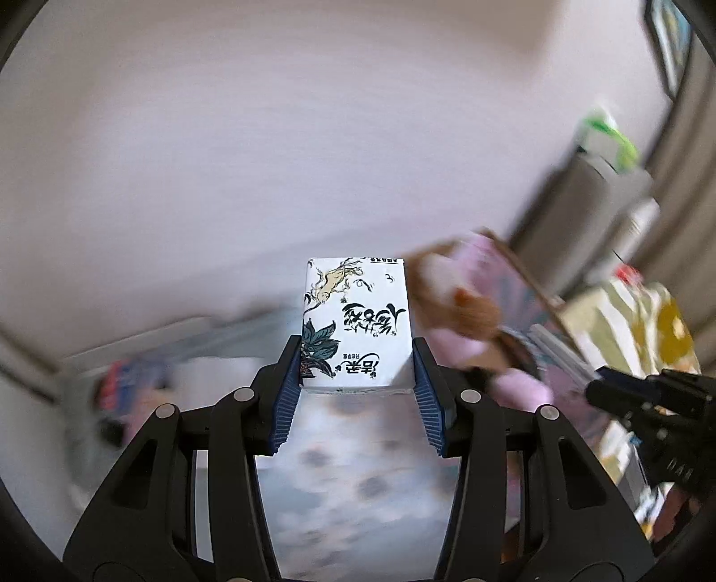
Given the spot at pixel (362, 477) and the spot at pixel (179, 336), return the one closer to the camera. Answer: the spot at pixel (362, 477)
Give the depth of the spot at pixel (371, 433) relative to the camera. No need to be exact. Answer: Maybe 26 cm.
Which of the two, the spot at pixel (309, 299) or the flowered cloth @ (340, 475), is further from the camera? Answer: It would be the flowered cloth @ (340, 475).
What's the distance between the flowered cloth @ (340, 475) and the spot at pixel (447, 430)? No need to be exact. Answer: The distance is about 23 cm.
